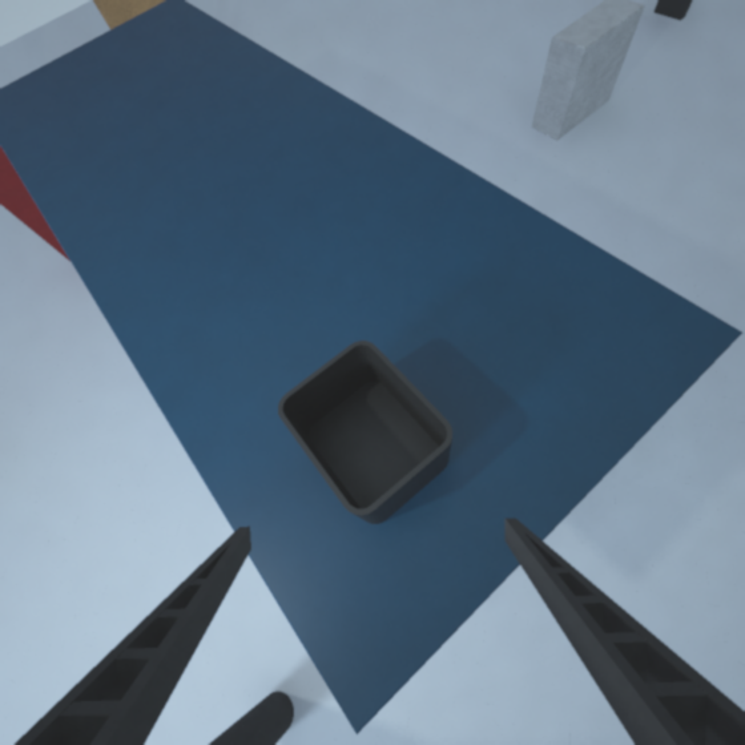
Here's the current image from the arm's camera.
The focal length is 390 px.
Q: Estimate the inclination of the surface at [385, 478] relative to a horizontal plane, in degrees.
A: 0
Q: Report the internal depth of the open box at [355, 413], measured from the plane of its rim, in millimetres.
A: 86
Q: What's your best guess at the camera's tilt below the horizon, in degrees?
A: 63
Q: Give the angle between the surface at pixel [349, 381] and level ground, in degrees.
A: 90
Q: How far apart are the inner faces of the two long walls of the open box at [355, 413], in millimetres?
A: 103
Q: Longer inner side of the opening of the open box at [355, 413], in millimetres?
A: 126
